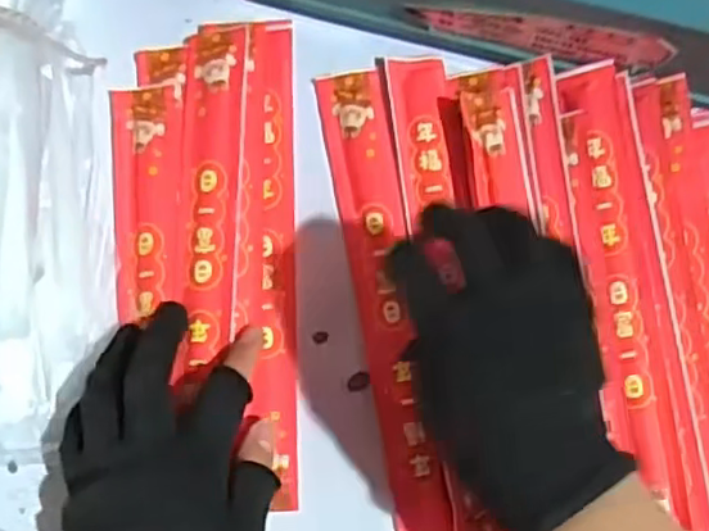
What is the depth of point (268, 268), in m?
0.424
